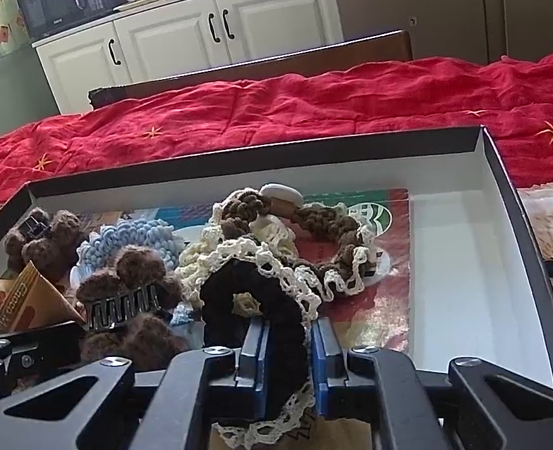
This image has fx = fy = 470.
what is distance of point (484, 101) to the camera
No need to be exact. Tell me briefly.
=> About 344 mm from the camera.
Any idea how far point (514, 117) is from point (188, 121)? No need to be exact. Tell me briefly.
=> Approximately 287 mm.
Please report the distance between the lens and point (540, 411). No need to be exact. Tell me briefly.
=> Somewhere near 69 mm.
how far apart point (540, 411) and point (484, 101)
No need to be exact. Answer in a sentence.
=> It comes to 328 mm.
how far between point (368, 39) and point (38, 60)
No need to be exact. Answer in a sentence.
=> They're about 1949 mm apart.
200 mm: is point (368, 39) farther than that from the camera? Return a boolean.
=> true
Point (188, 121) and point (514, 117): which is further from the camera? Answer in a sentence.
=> Point (188, 121) is the farther one.
